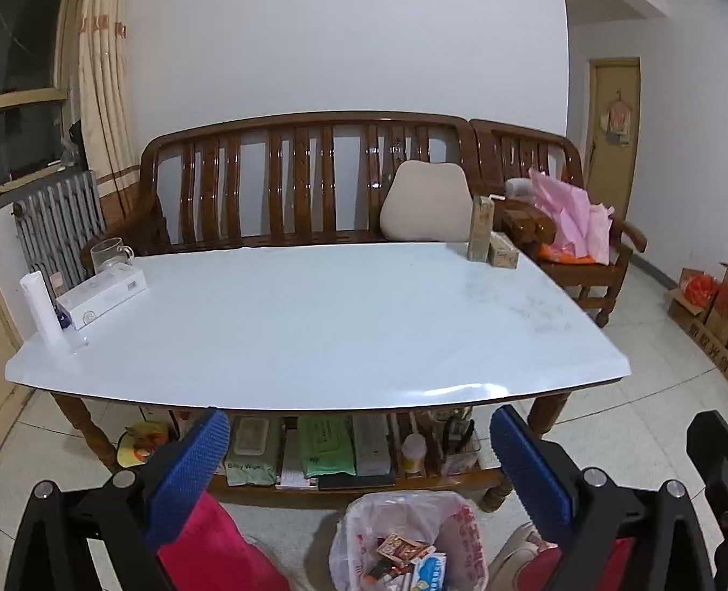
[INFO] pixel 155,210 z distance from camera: 139.7 centimetres
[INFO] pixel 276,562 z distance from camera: 52.4 centimetres
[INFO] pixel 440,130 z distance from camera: 147.2 centimetres
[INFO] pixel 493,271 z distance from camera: 63.1 centimetres
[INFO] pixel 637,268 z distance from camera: 210.3 centimetres
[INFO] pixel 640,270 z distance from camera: 206.4 centimetres
